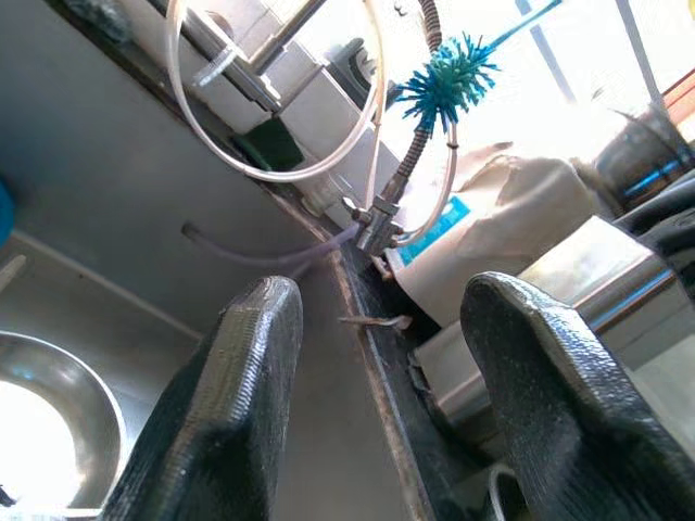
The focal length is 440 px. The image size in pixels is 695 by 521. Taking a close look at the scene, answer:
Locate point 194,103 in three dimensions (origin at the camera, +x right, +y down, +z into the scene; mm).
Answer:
(-169, -167, 462)

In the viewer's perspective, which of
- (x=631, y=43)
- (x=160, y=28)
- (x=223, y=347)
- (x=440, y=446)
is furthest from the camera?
(x=631, y=43)

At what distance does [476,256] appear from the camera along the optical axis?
0.479 metres

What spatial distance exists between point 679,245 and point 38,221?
0.615 meters

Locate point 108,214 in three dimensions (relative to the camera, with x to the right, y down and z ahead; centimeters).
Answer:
(-26.8, -4.9, 47.0)

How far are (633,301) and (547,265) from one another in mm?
77

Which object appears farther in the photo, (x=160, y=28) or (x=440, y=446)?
(x=160, y=28)

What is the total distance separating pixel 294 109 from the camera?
0.516 meters

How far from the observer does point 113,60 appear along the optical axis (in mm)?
396

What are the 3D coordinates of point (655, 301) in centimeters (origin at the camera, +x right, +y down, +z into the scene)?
(25.2, 3.6, 35.4)

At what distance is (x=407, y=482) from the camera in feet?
0.964

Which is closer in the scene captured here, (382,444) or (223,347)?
(223,347)

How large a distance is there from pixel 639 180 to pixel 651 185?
0.52 inches

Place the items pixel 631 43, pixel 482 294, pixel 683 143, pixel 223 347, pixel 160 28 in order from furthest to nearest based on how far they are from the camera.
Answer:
pixel 631 43 > pixel 683 143 > pixel 160 28 > pixel 482 294 > pixel 223 347

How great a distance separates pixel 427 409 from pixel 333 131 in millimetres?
340

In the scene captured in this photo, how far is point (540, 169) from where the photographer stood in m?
0.473

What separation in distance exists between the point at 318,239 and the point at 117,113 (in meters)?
0.251

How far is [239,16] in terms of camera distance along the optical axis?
1.455 ft

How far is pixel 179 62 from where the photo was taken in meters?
0.420

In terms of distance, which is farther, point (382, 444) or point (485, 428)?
point (485, 428)

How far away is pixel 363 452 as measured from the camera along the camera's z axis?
12.98 inches

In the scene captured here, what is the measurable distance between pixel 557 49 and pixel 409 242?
0.344 metres

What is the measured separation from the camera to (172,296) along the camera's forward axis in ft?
1.764
